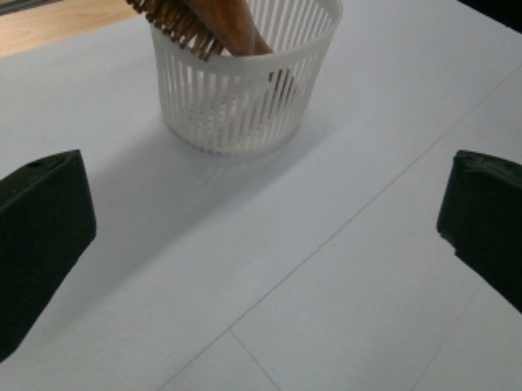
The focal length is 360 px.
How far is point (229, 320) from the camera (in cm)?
20.7
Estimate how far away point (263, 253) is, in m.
0.235
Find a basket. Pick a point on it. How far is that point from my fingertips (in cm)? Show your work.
Where the fingertips would meet: at (257, 180), depth ≈ 10.8 cm
Basket: at (232, 98), depth ≈ 22.3 cm
Forward = object depth − fingertip depth = 22.3 − 10.8 = 11.5 cm
Right of the fingertips ≈ -1.0 cm
Down from the fingertips ≈ -5.7 cm
Straight-line distance = √(forward² + right² + down²) = √(11.5² + (-1.0)² + (-5.7)²) = 12.9 cm
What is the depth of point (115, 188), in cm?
24.8
